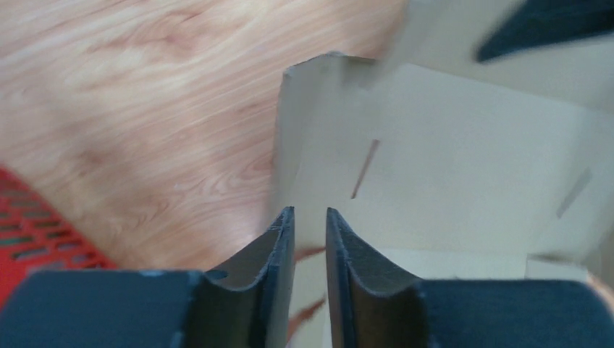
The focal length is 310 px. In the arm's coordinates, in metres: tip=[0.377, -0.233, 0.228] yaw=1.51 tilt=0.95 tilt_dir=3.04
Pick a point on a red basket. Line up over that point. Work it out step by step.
Red basket: at (43, 244)
Spot straight below the gripper: (299, 203)
Offset right in the picture ≈ -0.227 m
Offset up in the picture ≈ -0.037 m
Picture right, in the arm's axes = (cos(yaw), sin(yaw)) = (cos(1.51), sin(1.51)) = (0.061, 0.998)
Picture up, in the arm's axes = (-sin(yaw), cos(yaw)) = (-0.998, 0.061)
Move = offset right · picture right + offset up · picture up = -0.227 · (0.061, 0.998) + (-0.037) · (-0.998, 0.061) = (0.023, -0.229) m
New position = tip + move = (0.377, -0.233) + (0.023, -0.229) = (0.400, -0.462) m
Distance to move = √(0.023² + (-0.229)²) = 0.230 m
Lined up to begin with (within 0.02 m)? 0.230 ≥ 0.02, so no
